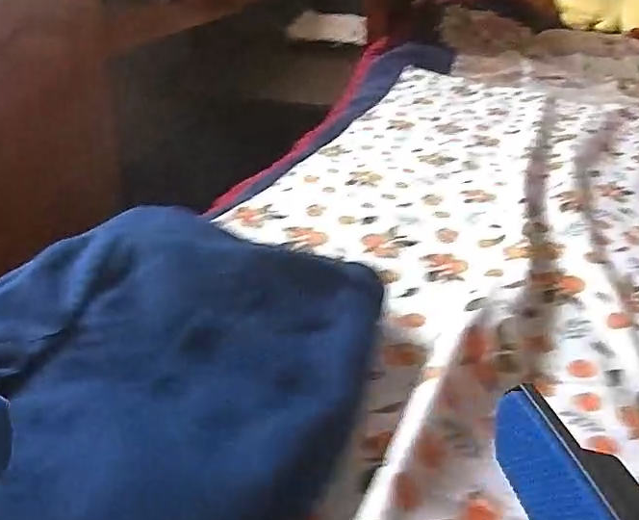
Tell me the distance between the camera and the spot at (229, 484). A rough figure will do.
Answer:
26 centimetres
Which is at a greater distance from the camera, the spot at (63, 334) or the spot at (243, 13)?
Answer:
the spot at (243, 13)
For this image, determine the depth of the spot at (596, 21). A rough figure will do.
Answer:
153 centimetres
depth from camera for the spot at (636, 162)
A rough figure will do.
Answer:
80 centimetres
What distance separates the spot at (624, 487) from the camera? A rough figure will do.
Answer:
8 centimetres
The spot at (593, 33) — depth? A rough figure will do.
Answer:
152 centimetres
